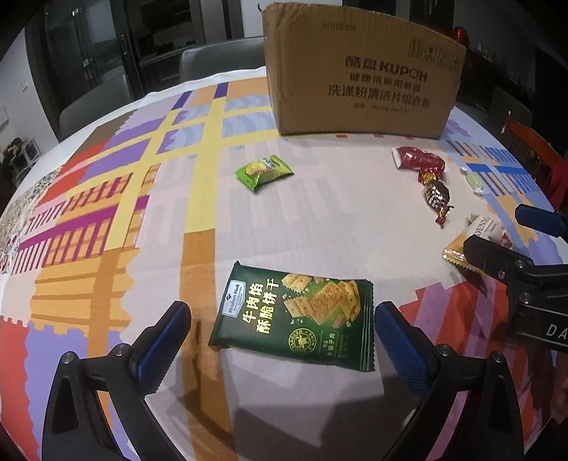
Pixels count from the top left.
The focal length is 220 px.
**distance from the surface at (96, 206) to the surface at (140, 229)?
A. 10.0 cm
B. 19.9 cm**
A

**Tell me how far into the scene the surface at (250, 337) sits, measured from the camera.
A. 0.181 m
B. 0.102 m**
B

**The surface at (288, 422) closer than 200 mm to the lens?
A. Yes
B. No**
A

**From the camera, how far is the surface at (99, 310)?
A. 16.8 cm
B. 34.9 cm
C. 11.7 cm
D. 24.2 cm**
C

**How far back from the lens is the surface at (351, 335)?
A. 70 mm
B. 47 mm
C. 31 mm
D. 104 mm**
D

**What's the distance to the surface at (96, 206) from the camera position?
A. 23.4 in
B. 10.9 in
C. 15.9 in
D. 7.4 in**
D

